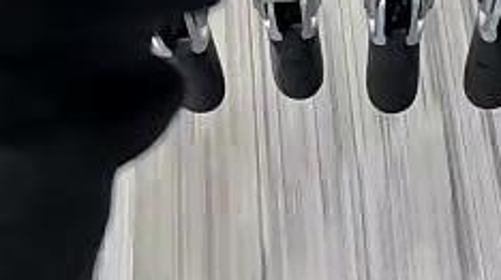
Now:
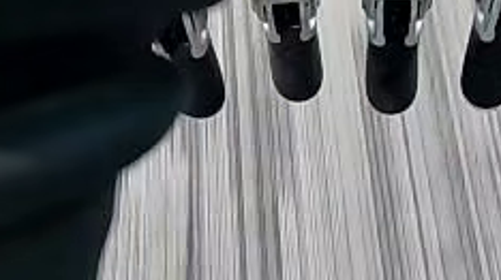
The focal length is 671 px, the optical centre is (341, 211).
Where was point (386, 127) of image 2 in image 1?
out of view
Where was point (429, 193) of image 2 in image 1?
out of view
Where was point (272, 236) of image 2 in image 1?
out of view
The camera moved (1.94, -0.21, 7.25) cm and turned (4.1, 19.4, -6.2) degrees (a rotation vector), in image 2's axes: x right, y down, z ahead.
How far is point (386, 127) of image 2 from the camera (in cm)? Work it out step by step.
Match in image 1: out of view, so can't triangulate
Depth ≈ 62.1 cm
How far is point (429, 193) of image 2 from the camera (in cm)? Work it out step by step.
Match in image 1: out of view, so can't triangulate
Depth ≈ 59.2 cm
